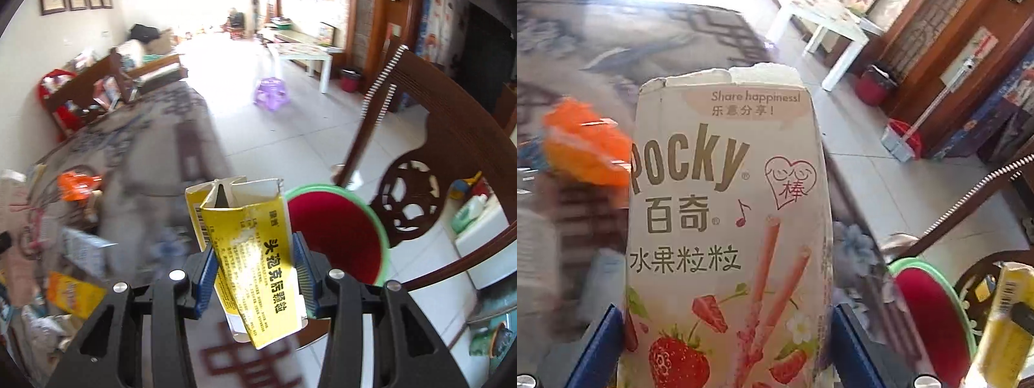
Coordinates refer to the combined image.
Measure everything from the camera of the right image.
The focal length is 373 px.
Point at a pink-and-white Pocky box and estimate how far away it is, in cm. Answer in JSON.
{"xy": [726, 283], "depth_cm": 10.0}
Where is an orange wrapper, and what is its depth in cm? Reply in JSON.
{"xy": [581, 144], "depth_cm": 25.3}
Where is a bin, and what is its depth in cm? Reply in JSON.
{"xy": [932, 325], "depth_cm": 57.5}
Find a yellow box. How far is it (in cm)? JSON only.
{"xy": [1010, 331], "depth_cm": 24.8}
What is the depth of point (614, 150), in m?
0.258
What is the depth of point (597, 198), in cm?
30.3
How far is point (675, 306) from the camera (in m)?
0.100
